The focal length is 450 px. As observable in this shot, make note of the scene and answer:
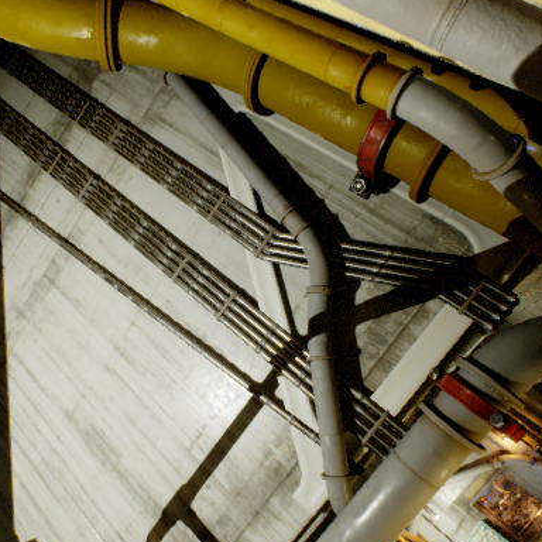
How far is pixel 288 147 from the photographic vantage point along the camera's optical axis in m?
5.80

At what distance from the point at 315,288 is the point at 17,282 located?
5.02m

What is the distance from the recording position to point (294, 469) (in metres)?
5.07

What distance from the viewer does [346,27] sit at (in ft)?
12.3

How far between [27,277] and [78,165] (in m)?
1.97

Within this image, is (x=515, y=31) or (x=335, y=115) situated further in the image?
(x=335, y=115)

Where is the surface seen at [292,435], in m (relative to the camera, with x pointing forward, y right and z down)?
(5.05, 0.22, 1.85)

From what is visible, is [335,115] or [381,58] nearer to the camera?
[381,58]

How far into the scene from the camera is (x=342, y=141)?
16.0ft

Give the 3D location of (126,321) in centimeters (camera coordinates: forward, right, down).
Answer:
(614, -205, 71)

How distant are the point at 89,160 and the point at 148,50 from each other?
2184 millimetres

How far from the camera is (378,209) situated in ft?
17.4

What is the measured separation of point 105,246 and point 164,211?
110 cm

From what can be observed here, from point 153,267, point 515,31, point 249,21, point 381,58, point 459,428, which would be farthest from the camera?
point 153,267

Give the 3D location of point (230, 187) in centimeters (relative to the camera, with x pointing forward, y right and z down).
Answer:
(586, -55, -108)

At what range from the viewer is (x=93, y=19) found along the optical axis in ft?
17.1

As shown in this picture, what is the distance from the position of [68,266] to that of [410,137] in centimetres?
506

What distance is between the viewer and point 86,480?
5.90 m

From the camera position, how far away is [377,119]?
14.5ft

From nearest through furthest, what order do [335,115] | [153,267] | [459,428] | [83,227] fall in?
1. [459,428]
2. [335,115]
3. [153,267]
4. [83,227]

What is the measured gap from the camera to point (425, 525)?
67.4 ft

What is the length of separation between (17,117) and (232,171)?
4.32 meters

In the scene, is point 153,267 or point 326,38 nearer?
point 326,38
